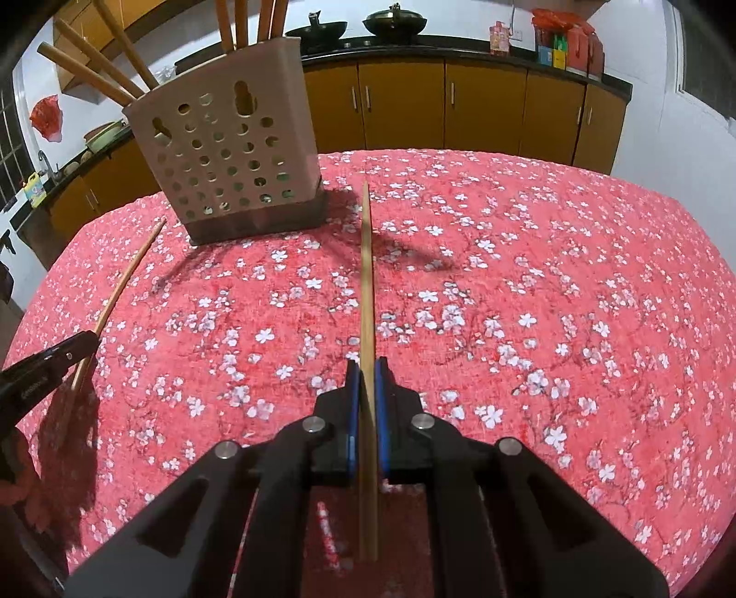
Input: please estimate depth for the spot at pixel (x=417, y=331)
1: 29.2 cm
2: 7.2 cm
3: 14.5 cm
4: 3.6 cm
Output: 3
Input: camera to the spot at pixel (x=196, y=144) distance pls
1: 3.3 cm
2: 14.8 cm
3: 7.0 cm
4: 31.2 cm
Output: 2
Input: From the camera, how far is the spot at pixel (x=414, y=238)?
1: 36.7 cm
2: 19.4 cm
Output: 2
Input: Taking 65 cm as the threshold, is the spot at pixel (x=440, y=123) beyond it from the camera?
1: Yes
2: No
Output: 1
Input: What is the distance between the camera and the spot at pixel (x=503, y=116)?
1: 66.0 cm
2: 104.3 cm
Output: 2
